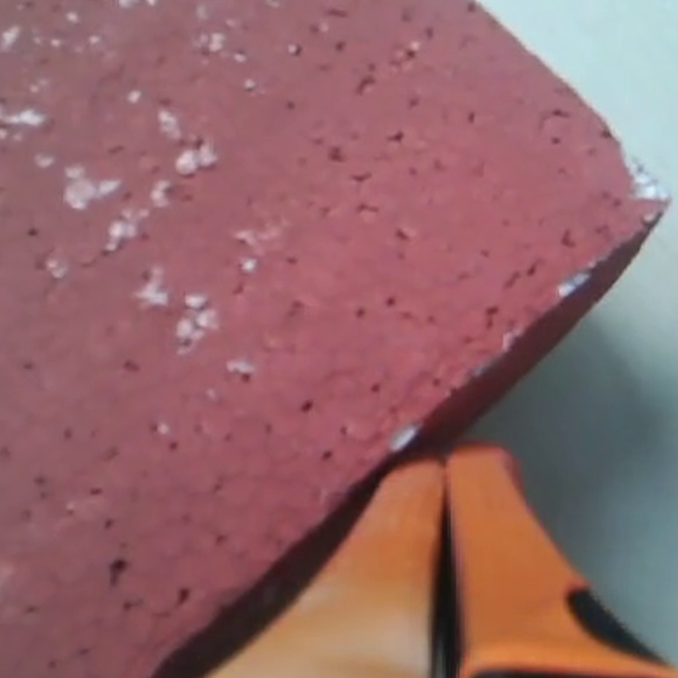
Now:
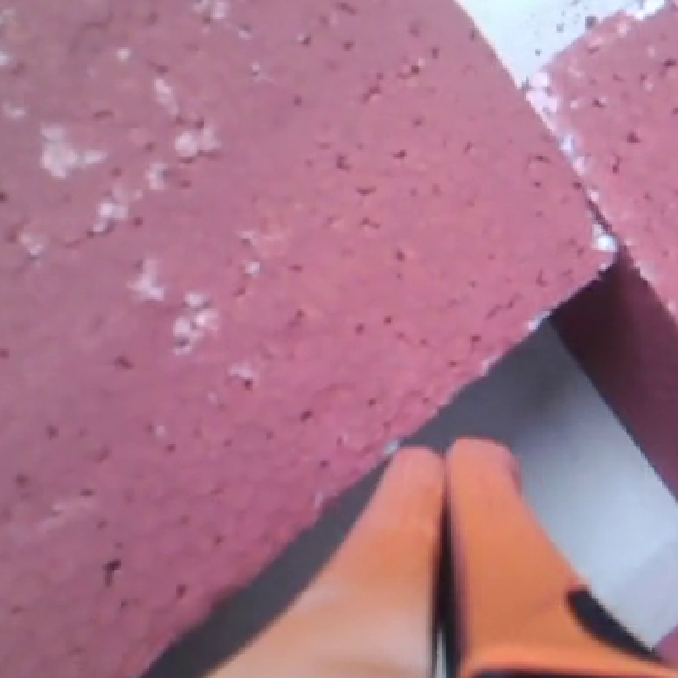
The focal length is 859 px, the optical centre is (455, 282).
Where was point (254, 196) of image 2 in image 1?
moved
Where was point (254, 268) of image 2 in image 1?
moved
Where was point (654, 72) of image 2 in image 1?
out of view
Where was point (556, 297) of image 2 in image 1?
moved
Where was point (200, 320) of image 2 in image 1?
moved
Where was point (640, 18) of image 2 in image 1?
out of view
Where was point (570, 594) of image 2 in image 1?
on the gripper
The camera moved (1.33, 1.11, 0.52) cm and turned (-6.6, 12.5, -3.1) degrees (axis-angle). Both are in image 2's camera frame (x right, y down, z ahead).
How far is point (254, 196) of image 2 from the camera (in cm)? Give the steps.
Same point in image 1: it moved, so can't triangulate
Depth ≈ 12.0 cm
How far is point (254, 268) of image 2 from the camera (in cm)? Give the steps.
Same point in image 1: it moved, so can't triangulate
Depth ≈ 12.0 cm
